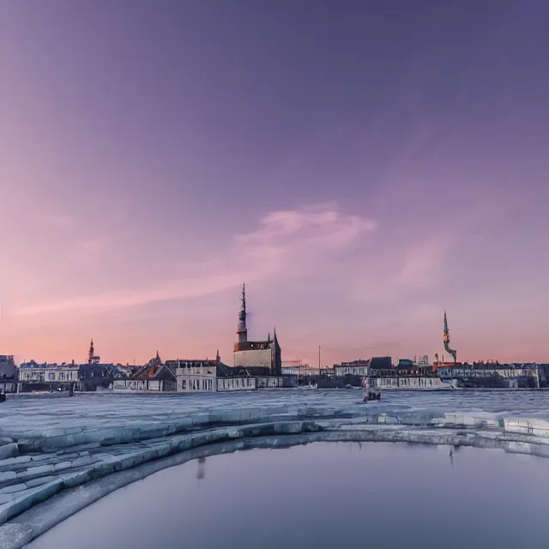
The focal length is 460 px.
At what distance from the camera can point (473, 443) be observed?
18.6 metres

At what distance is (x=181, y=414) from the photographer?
1080 inches

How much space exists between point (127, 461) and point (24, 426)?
10.4 meters

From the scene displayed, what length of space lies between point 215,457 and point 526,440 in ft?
40.2

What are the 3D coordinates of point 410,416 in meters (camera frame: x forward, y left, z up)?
(24.95, -7.33, -7.66)

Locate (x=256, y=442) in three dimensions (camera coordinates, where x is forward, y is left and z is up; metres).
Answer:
(20.02, 0.76, -7.25)

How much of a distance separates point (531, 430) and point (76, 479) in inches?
711

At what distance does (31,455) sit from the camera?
14.8 meters

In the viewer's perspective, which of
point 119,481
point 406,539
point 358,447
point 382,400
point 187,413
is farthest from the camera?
point 382,400

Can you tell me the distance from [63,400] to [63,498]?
166 ft

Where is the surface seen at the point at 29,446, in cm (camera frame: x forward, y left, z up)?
(1589, 841, -591)

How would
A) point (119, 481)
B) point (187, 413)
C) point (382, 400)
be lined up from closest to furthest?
1. point (119, 481)
2. point (187, 413)
3. point (382, 400)

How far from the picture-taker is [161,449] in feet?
53.6

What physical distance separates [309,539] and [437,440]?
12.5m

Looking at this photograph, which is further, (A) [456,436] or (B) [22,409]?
(B) [22,409]

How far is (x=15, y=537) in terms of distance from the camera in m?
8.38

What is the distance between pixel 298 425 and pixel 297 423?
0.40 feet

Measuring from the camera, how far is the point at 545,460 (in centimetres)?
1545

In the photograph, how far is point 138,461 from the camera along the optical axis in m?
14.9

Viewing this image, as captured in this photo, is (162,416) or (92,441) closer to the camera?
(92,441)

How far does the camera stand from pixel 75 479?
12.0 metres

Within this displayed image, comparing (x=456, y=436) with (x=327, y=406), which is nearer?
(x=456, y=436)

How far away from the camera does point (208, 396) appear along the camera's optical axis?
63375 millimetres
